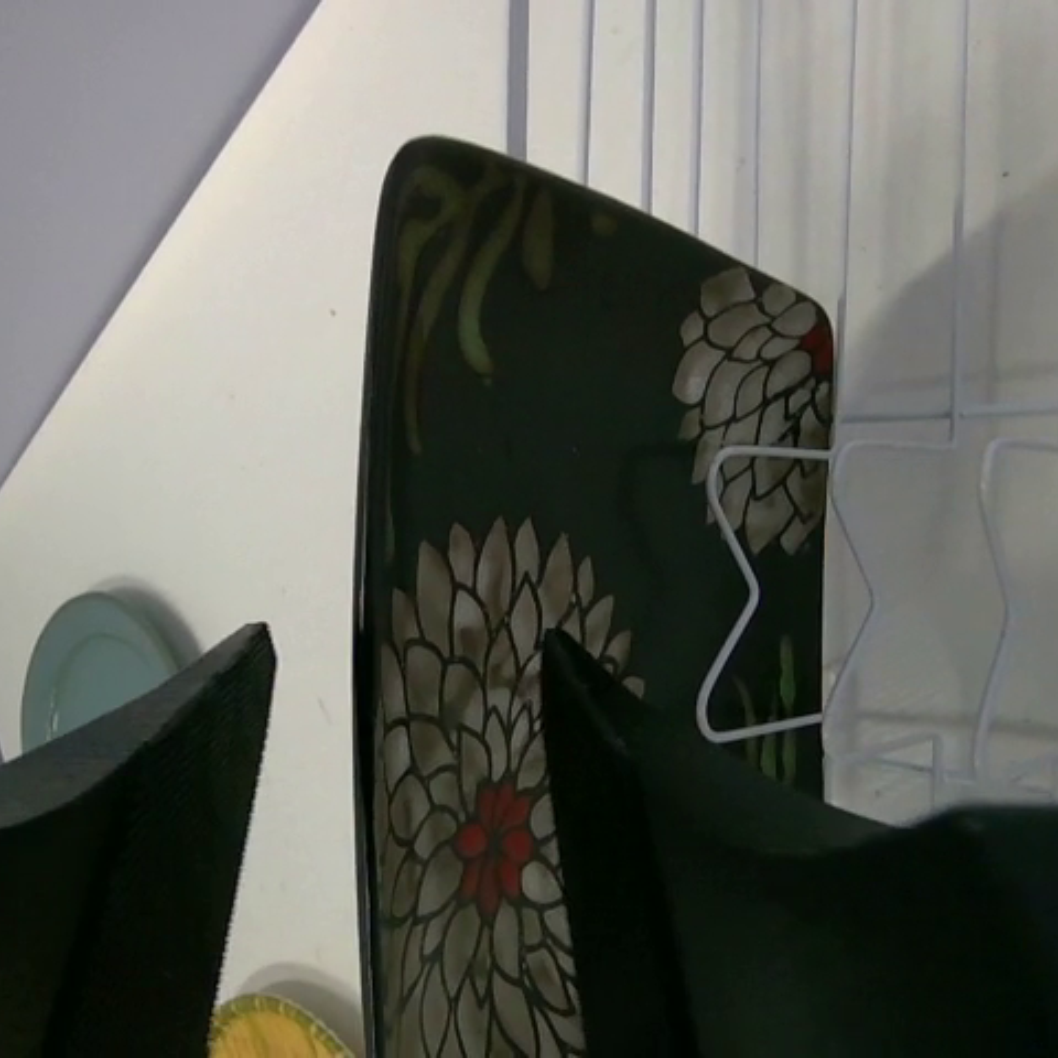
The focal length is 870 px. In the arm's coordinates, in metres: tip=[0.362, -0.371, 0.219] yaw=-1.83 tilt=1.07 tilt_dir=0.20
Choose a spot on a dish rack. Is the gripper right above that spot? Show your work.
Dish rack: at (922, 164)
Where the gripper would land: (403, 636)
Gap right in the picture: about 0.047 m
Gap up in the picture: about 0.141 m
Picture right, in the arm's axes = (cos(yaw), sin(yaw)) = (cos(-1.83), sin(-1.83)) = (-0.256, -0.967)
Picture up, in the arm's axes = (-sin(yaw), cos(yaw)) = (0.967, -0.256)
Move = gap right * picture right + gap up * picture up = 0.047 * (-0.256, -0.967) + 0.141 * (0.967, -0.256) = (0.124, -0.082) m
New position = tip + move = (0.362, -0.371) + (0.124, -0.082) = (0.486, -0.453) m
Distance to move = sqrt(0.124^2 + (-0.082)^2) = 0.149 m
Lined up (within 0.02 m)? 0.149 >= 0.02, so no
